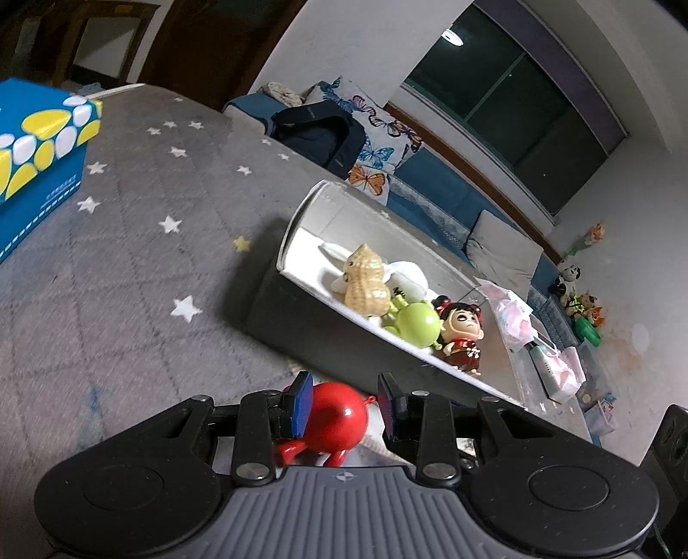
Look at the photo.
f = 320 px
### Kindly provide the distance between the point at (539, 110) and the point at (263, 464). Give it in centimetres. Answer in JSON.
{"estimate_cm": 319}

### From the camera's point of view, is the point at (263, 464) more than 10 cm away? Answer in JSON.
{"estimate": false}

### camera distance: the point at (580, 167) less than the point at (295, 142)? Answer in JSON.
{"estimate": false}

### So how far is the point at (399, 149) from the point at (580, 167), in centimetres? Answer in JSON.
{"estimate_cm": 225}

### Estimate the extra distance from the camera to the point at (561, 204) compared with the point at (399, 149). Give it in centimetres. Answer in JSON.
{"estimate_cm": 105}

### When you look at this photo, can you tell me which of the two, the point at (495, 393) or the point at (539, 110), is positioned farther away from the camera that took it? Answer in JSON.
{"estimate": "point at (539, 110)"}

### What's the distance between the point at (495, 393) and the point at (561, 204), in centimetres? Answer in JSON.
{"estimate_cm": 330}

